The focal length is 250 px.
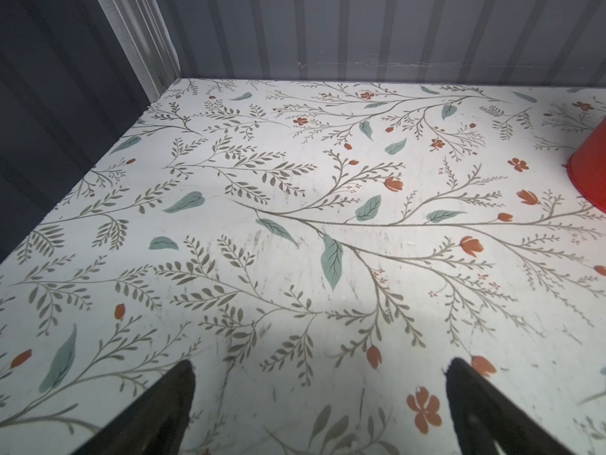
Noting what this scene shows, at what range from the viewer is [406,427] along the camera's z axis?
118mm

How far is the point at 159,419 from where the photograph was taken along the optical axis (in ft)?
0.25

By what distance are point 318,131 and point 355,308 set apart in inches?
7.20

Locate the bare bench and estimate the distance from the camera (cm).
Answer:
(310, 220), 19.8 cm

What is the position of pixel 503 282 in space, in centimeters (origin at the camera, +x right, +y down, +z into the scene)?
(12.9, 3.3, 15.5)

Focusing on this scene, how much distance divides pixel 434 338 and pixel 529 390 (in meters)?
0.05

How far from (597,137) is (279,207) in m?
0.26

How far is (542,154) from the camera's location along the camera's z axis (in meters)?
0.22

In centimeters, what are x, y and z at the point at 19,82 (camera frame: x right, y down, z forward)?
(-25.6, -12.2, 25.0)

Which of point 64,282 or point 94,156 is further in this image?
point 94,156

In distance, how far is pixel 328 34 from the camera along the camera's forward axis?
0.34 metres

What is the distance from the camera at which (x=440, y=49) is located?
327 millimetres

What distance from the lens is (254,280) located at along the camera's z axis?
0.561 feet

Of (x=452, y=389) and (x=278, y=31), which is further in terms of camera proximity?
(x=278, y=31)

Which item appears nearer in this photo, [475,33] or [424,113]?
[424,113]

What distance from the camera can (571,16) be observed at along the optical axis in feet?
0.91

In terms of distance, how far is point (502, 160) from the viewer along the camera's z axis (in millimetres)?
222

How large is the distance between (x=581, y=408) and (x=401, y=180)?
16.5 cm
